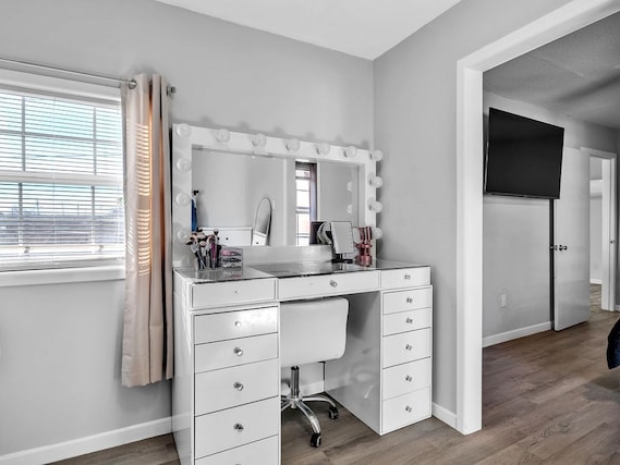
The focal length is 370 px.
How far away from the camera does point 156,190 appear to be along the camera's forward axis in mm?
2065

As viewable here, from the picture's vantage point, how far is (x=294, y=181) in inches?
101

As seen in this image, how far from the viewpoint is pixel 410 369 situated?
224 cm

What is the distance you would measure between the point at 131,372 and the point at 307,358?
3.15 feet

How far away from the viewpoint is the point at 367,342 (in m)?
2.27

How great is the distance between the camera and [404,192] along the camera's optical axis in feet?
8.58

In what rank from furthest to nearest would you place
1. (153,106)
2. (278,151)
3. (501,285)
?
(501,285), (278,151), (153,106)

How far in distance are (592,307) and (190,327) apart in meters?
5.66

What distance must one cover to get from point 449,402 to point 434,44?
2249 mm

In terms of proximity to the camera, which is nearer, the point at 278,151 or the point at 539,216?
the point at 278,151

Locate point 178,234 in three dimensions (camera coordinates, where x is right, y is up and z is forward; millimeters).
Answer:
(-769, -13, 2168)

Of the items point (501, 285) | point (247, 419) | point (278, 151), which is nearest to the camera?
point (247, 419)

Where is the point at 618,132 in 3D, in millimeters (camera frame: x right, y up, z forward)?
(4057, 1318, 4856)

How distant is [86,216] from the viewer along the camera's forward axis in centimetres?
204

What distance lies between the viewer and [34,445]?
192cm

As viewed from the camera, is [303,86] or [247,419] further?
[303,86]

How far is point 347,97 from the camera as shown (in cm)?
282

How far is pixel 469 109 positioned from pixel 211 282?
1.72m

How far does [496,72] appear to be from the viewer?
3028 mm

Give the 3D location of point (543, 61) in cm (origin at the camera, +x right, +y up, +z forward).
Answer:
(180, 132, 285)

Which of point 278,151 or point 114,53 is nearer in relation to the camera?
point 114,53

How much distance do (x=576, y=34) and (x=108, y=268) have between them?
129 inches

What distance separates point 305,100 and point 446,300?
1.66 meters
